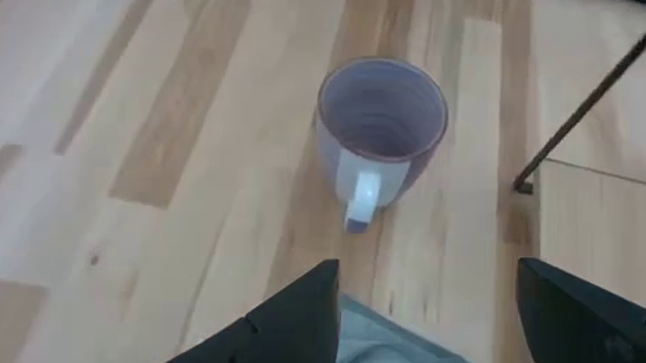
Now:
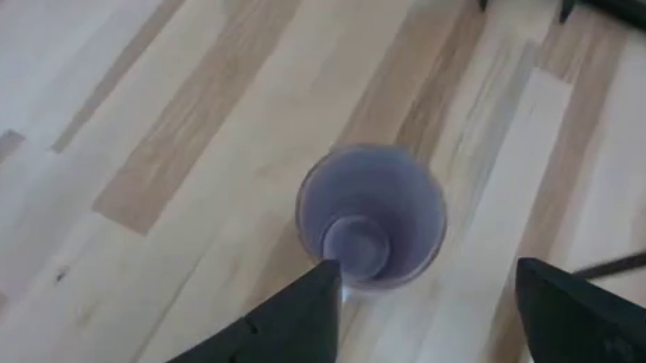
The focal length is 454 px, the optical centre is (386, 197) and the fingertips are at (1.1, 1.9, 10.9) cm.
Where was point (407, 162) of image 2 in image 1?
[400, 65]
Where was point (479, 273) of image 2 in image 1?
[473, 178]
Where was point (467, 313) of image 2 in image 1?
[474, 212]
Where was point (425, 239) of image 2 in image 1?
[430, 132]
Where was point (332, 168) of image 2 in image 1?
[337, 86]
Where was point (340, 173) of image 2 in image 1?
[345, 90]
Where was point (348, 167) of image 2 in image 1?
[351, 83]
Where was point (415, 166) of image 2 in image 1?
[408, 68]
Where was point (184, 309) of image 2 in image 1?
[223, 263]
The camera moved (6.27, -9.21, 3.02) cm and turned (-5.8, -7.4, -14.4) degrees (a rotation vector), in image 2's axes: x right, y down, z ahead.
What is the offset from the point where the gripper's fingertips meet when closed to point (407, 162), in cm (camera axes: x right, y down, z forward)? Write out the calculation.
Match in image 1: (400, 65)
Lens distortion: small
With the camera's turn undone = (400, 65) rotated by (5.8, 7.4, 14.4) degrees = (501, 27)
Parallax in y = 27 - 162 = -135 px
Pixels from centre = 27 - 197 = -170 px
Depth = (focal length * move down - pixels from centre * move ahead) / parallax = (454 * (-9.21) - (-170) * 3.02) / (-135) = (-4181.34 - (-513.4)) / (-135) = -3667.94 / (-135) = 27.2 cm
Right of the camera = (x - centre x) * depth / focal length = (407 - 386) * 27.2 / 454 = 1.3 cm
Down from the camera = (y - centre y) * depth / focal length = (162 - 197) * 27.2 / 454 = -2.1 cm
From the fingertips = (right, down, depth) - fingertips = (1.3, -2.1, 27.2) - (1.1, 1.9, 10.9) = (0.2, -4.0, 16.3) cm
Between the fingers? no
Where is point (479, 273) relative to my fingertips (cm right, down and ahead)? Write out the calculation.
Match in image 1: (473, 178)
Lens distortion: small
With the camera's turn undone = (473, 178) rotated by (5.8, 7.4, 14.4) degrees = (544, 161)
Parallax in y = 161 - 273 = -112 px
Pixels from centre = 161 - 197 = -36 px
Depth = (focal length * move down - pixels from centre * move ahead) / parallax = (454 * (-9.21) - (-36) * 3.02) / (-112) = (-4181.34 - (-108.72)) / (-112) = -4072.62 / (-112) = 36.4 cm
Right of the camera = (x - centre x) * depth / focal length = (479 - 386) * 36.4 / 454 = 7.5 cm
Down from the camera = (y - centre y) * depth / focal length = (273 - 197) * 36.4 / 454 = 6.1 cm
From the fingertips = (right, down, depth) - fingertips = (7.5, 6.1, 36.4) - (1.1, 1.9, 10.9) = (6.4, 4.2, 25.5) cm
Between the fingers? no
